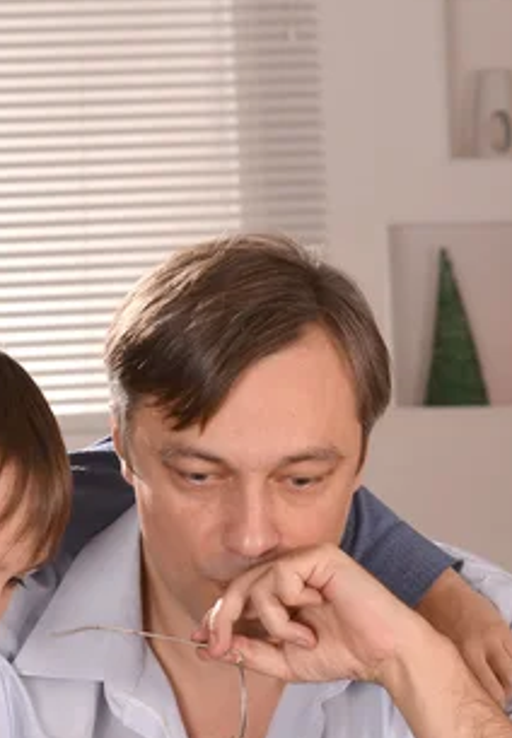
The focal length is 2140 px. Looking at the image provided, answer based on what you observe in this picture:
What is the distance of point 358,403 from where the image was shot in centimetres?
185

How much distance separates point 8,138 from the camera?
4.73 meters

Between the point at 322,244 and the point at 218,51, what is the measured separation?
51cm

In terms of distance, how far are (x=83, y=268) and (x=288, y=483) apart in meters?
3.02

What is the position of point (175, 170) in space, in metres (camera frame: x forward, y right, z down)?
(4.80, -0.18, -0.44)

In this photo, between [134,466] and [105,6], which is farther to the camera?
[105,6]

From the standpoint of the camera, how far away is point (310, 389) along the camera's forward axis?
179 centimetres

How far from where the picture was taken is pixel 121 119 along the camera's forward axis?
15.7 feet

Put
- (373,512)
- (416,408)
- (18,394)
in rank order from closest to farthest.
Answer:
(18,394) < (373,512) < (416,408)

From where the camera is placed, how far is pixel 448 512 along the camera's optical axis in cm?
472

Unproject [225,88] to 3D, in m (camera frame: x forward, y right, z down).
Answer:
(4.83, -0.07, -0.63)

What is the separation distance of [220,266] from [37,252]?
2.90 meters

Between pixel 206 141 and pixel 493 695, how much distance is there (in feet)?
10.5

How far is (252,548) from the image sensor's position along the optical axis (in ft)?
5.78

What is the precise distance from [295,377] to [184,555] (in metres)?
0.18

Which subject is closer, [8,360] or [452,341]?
[8,360]

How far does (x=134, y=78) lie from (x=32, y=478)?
10.6 ft

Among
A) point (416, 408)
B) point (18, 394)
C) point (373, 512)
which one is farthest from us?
point (416, 408)

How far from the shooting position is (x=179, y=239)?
15.8 feet

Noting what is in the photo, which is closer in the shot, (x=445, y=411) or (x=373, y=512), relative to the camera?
(x=373, y=512)

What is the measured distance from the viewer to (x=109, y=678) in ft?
5.95

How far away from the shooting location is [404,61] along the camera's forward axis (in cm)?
474

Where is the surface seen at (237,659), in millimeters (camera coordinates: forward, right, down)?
(1715, -14, 234)
